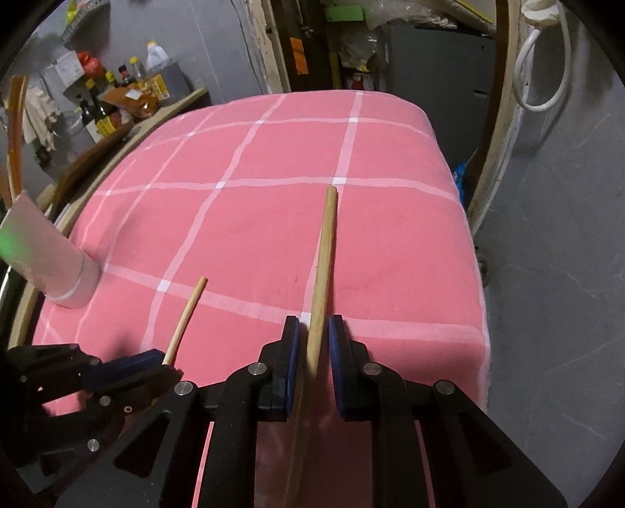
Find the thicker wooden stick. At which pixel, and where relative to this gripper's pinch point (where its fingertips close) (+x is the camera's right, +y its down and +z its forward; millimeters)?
[324,250], offset (7, -43, 9)

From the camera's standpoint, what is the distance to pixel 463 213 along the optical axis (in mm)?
152

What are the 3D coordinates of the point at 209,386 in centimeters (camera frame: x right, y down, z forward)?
(-3.6, 4.5, 7.3)

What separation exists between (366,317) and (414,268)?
0.133 feet

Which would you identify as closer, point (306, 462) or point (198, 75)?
point (306, 462)

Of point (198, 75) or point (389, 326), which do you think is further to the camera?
point (198, 75)

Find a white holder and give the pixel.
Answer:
(47, 254)

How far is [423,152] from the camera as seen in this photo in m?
0.19

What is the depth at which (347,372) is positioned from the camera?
79 millimetres

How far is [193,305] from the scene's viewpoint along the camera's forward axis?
13.9 cm

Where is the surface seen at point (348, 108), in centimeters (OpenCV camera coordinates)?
(4.5, -18.0, 24.1)

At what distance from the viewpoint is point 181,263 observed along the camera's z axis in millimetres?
160

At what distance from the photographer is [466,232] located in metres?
0.14

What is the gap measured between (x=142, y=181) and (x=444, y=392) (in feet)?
1.11

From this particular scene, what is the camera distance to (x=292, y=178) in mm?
185

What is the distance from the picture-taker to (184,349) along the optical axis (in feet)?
0.41

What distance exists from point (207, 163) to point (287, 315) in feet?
0.63

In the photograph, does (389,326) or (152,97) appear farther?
(152,97)

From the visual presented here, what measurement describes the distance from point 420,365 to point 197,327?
0.13 metres
